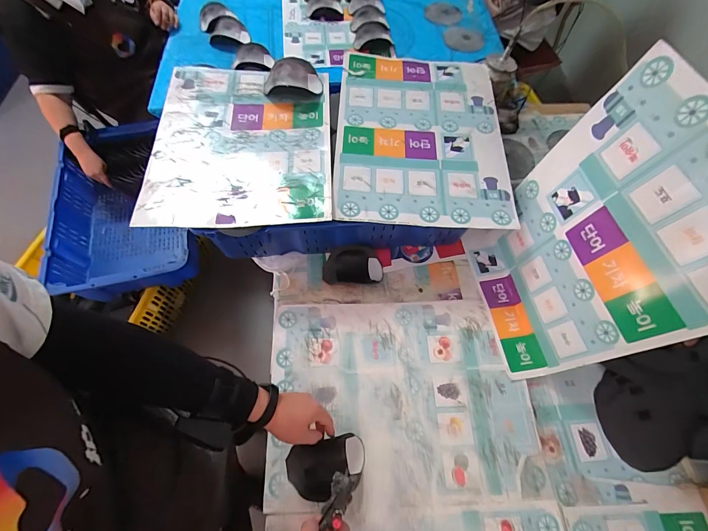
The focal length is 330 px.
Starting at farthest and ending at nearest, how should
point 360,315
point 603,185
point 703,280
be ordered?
point 360,315, point 603,185, point 703,280

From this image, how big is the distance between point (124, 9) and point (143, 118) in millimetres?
346

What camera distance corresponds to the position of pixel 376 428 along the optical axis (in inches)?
25.65

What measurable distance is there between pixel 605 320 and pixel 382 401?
0.432 metres

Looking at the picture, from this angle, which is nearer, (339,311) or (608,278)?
(608,278)

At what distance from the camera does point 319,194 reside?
678 millimetres

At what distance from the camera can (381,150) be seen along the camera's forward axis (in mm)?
747

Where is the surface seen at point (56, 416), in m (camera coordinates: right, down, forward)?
(-0.245, 0.124, 0.271)

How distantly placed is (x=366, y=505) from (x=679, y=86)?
0.828 m

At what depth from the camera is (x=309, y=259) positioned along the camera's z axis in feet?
2.661

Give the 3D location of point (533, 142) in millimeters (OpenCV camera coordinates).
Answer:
(559, -383, 1030)

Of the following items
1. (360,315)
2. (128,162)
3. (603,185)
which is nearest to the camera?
(603,185)

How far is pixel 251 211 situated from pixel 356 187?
222 mm

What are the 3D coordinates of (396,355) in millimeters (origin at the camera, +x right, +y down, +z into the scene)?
(93, 195, 716)

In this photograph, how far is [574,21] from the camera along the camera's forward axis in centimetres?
169.4

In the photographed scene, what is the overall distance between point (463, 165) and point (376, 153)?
7.79 inches

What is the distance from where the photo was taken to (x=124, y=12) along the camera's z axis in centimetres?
113.2

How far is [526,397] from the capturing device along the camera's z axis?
2.245 ft

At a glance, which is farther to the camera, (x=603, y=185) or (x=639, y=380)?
(x=639, y=380)

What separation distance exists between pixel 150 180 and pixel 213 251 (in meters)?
0.617

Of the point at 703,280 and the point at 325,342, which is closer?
the point at 703,280

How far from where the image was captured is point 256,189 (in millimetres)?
685

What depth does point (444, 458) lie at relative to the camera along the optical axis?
0.635 meters
